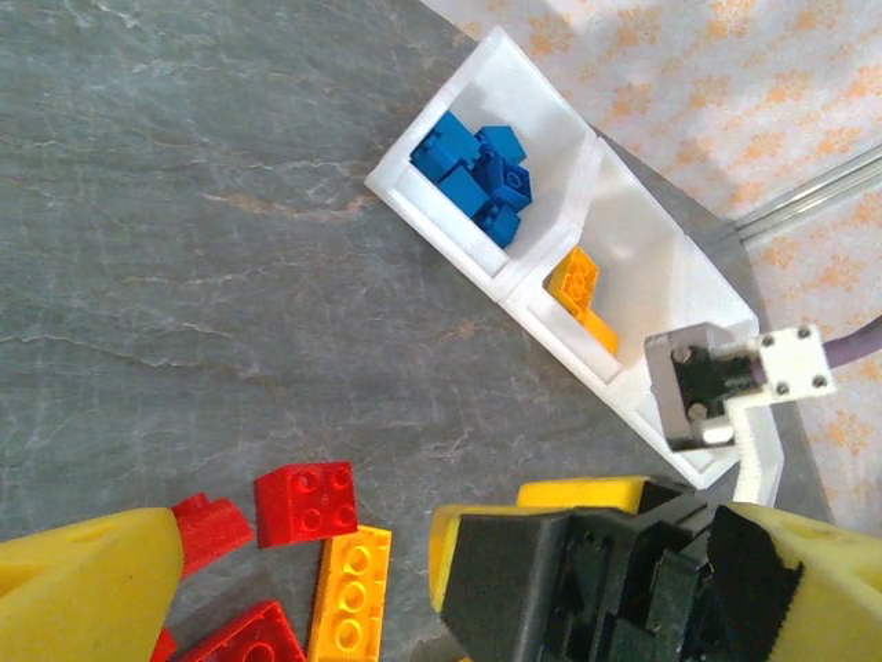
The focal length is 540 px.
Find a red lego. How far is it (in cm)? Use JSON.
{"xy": [305, 502], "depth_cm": 22.7}
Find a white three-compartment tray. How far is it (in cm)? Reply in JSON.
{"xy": [659, 286], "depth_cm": 44.3}
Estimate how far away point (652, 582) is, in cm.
15.1
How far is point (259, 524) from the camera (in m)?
0.246
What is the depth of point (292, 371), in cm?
28.9
